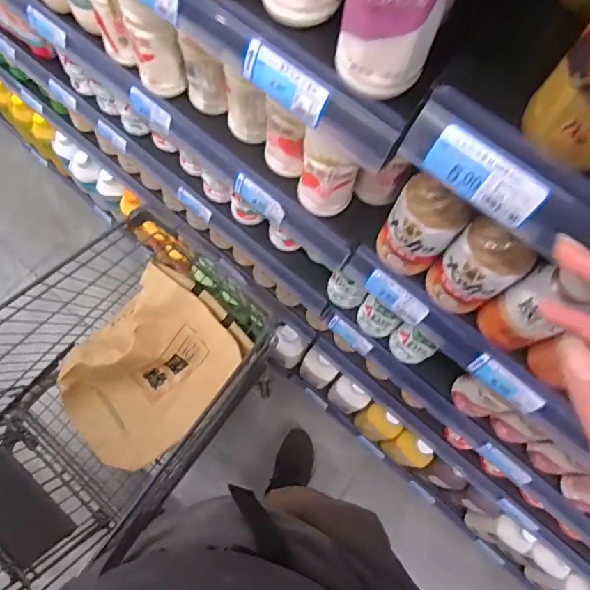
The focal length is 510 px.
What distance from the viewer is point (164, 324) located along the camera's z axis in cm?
105.5

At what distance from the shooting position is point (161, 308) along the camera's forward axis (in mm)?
1054

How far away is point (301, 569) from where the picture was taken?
17.22 inches

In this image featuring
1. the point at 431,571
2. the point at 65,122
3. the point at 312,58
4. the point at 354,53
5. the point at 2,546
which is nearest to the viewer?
the point at 354,53

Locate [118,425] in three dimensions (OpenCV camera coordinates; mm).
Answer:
(-392, 291, 1111)

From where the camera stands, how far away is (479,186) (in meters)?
0.35

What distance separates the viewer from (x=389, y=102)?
395 millimetres

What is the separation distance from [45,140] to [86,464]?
906 mm

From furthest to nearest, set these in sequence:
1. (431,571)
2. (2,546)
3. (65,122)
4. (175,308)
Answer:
(431,571) > (65,122) > (175,308) > (2,546)

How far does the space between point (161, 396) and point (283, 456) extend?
1.630 feet

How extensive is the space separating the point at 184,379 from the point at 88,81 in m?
0.62

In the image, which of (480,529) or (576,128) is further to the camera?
(480,529)

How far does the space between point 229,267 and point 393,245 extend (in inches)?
26.23

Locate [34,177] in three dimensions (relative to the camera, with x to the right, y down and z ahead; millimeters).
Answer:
(-911, -411, 1720)

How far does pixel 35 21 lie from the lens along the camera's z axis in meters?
0.73

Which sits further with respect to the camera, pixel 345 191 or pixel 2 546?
pixel 2 546

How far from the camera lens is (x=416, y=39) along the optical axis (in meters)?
0.35

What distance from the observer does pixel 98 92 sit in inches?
35.84

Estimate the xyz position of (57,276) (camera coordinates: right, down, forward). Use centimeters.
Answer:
(-42.2, -3.3, 87.9)

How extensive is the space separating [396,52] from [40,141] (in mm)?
1361

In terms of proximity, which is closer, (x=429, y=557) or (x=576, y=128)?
(x=576, y=128)

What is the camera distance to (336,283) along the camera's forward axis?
2.672ft

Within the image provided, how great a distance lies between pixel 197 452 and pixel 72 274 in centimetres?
52.3
